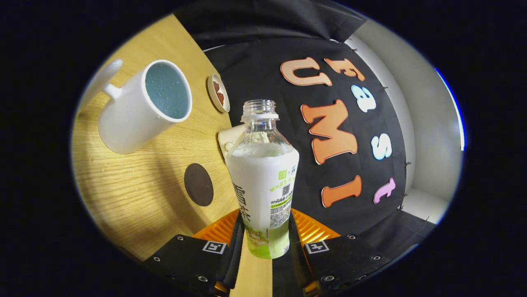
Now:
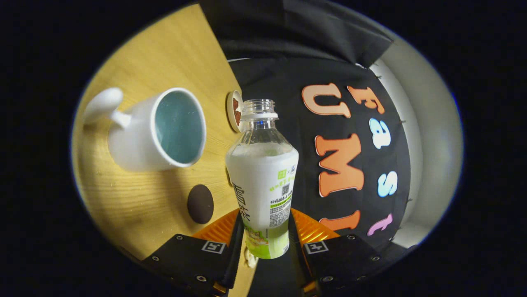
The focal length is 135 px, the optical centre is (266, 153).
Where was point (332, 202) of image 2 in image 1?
[330, 169]
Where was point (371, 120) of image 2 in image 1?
[353, 87]
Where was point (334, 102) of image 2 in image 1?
[313, 73]
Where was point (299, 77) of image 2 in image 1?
[275, 55]
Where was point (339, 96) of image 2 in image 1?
[318, 68]
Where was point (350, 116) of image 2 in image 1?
[331, 84]
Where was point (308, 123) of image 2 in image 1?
[291, 94]
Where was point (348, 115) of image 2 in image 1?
[329, 83]
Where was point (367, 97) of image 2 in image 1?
[345, 67]
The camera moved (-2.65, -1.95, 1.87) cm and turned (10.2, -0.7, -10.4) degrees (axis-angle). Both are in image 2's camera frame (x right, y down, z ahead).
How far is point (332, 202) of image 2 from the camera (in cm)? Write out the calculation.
In image 1: (330, 169)
Lens distortion: too large to triangulate
Estimated depth ≈ 51.1 cm
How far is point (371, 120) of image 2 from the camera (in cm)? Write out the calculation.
In image 1: (353, 87)
Lens distortion: too large to triangulate
Estimated depth ≈ 57.9 cm
